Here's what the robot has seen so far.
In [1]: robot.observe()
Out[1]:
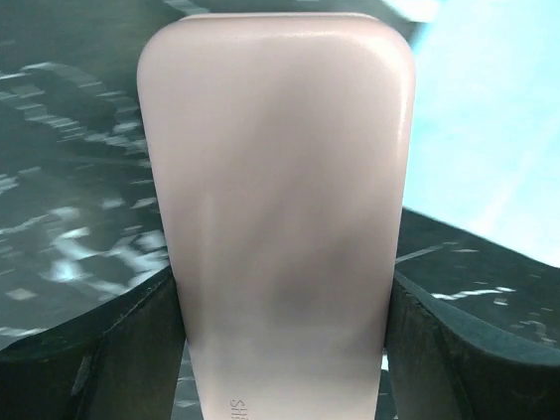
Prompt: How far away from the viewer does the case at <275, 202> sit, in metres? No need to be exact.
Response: 0.11 m

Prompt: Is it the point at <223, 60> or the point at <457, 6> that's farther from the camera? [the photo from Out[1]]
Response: the point at <457, 6>

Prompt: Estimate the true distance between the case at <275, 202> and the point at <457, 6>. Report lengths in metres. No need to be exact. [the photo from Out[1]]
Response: 0.09 m

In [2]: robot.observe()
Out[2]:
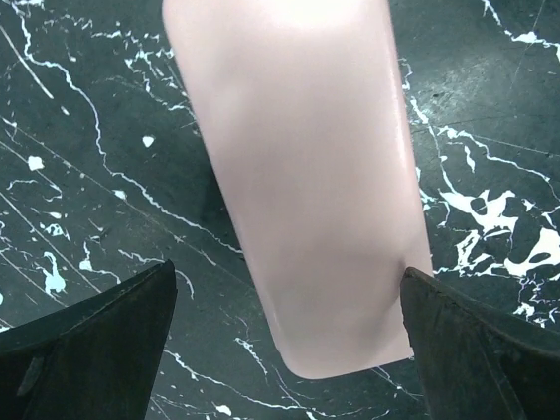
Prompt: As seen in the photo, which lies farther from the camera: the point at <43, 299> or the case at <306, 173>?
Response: the point at <43, 299>

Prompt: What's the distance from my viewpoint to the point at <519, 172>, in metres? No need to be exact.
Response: 0.17 m

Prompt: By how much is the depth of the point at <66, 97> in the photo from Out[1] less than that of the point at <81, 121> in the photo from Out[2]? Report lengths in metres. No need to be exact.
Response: 0.04 m

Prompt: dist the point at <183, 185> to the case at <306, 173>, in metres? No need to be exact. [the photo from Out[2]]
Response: 0.06 m

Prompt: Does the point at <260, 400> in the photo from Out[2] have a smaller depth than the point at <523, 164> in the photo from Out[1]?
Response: no

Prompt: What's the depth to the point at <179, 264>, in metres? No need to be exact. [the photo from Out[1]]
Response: 0.12 m

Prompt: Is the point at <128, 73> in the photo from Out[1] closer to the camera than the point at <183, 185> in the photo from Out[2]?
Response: yes

